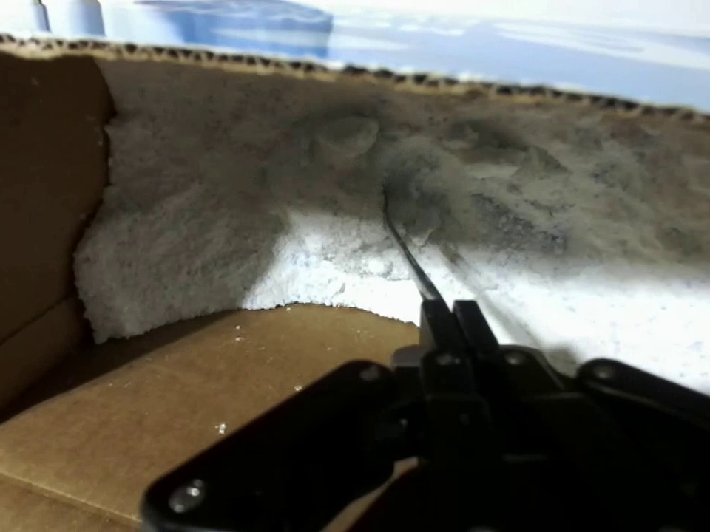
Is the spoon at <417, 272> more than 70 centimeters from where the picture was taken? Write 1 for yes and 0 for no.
0
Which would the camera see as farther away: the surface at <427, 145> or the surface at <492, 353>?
The surface at <427, 145>.
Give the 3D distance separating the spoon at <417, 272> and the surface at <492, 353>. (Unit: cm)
15.8 centimeters.
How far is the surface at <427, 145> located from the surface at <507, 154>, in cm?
3.7 centimeters.
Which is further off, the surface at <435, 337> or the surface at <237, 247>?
The surface at <237, 247>.
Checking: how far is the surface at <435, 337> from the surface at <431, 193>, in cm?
14.2 centimeters.
